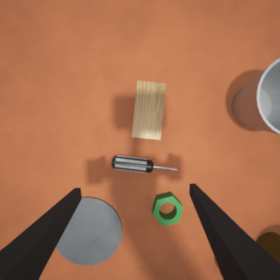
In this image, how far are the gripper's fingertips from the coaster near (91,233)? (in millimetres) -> Approximately 176 mm
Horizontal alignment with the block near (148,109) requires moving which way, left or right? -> Right
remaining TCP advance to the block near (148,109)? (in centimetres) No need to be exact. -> Approximately 9 cm
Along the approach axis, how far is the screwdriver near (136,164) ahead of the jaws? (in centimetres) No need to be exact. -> Approximately 11 cm
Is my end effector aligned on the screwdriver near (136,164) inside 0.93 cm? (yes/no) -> No
